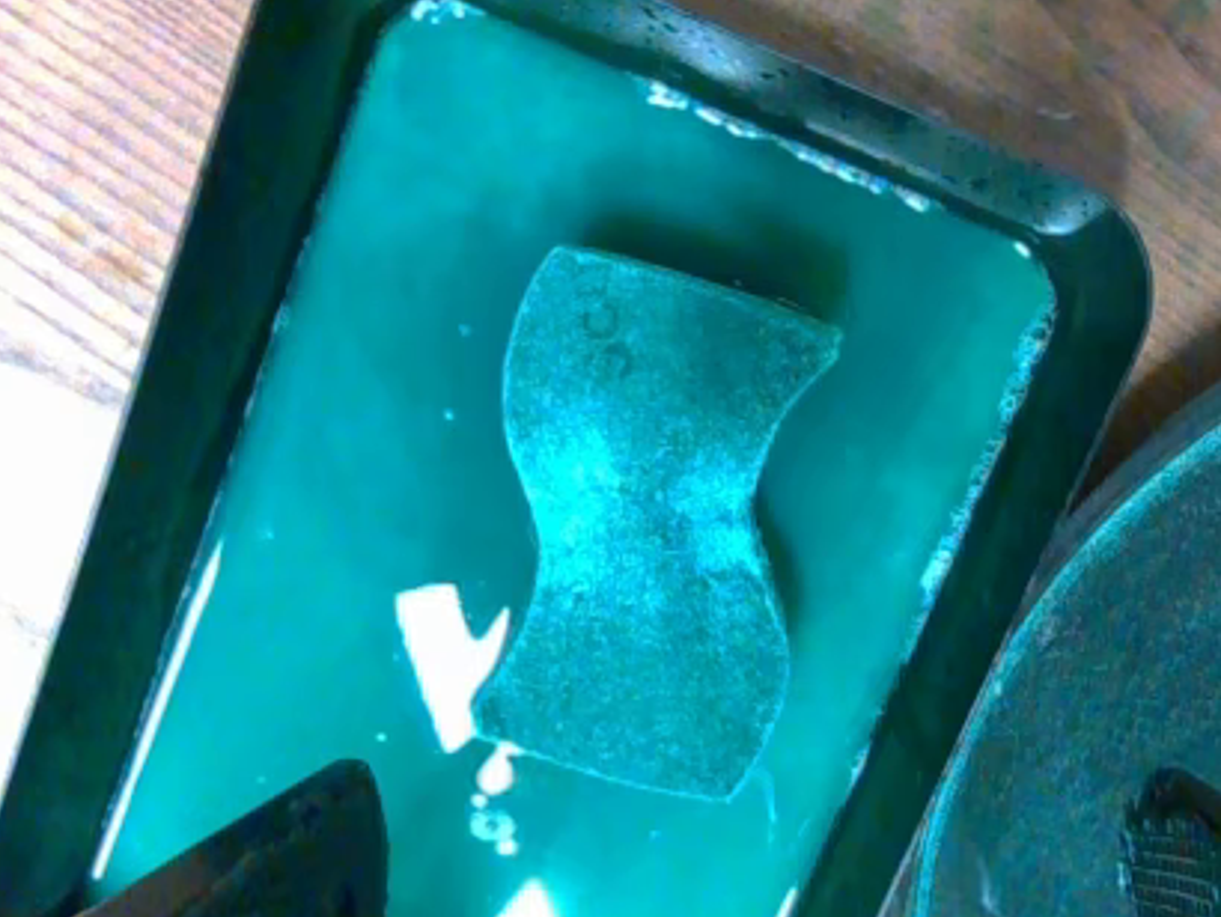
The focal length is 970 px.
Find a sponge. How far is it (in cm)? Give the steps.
Location: (647, 534)
Endpoints: (603, 778), (684, 275)
Size in pixels = √((684 - 603)² + (778 - 275)²) = 509 px
Real size ≈ 11.5 cm
Distance from the camera = focal length · real size / size in pixels = 970 · 11.5 / 509 = 21.9 cm
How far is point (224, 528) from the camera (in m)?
0.234
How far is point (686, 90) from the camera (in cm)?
22.7
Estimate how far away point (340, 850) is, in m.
0.087
